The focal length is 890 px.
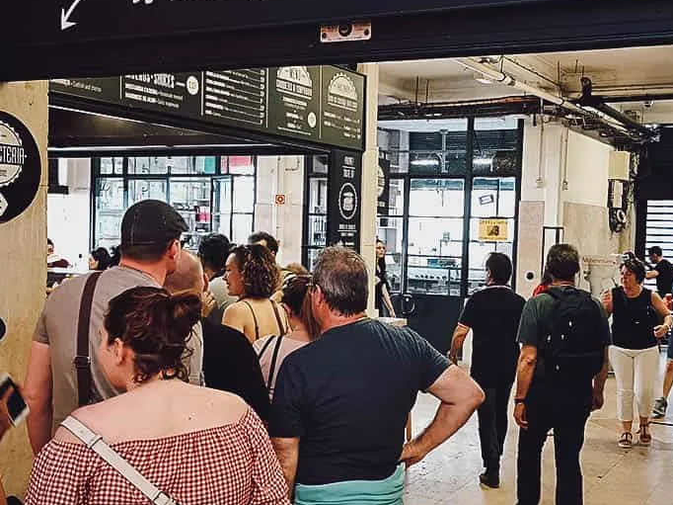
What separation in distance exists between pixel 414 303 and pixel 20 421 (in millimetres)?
9647

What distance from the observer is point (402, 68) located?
1147 centimetres

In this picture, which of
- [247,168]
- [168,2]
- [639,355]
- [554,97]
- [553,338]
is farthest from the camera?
[247,168]

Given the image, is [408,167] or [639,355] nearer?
[639,355]

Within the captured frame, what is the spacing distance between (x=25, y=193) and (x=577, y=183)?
991cm

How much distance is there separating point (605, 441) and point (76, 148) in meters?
4.97

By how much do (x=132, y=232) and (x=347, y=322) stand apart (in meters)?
0.81

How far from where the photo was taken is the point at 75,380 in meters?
2.79

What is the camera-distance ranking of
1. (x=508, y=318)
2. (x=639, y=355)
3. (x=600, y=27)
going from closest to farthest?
(x=600, y=27) → (x=508, y=318) → (x=639, y=355)

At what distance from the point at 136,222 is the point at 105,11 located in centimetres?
69

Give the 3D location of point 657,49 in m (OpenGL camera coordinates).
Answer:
(3.54, 2.23, -9.67)

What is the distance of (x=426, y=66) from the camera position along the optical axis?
36.8 ft

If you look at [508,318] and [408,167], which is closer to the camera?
[508,318]

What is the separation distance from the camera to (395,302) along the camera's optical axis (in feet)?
42.6

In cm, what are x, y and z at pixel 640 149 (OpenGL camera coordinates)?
(488, 165, -1404)

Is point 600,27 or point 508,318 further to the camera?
point 508,318

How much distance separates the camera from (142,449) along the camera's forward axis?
72.4 inches

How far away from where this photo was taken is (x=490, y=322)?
6061 mm

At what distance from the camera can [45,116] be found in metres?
3.40

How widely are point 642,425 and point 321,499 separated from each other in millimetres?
5514

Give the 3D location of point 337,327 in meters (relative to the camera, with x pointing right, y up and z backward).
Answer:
(0.01, -0.22, -2.62)

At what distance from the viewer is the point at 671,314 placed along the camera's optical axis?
795 centimetres

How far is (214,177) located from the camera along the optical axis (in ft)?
42.2
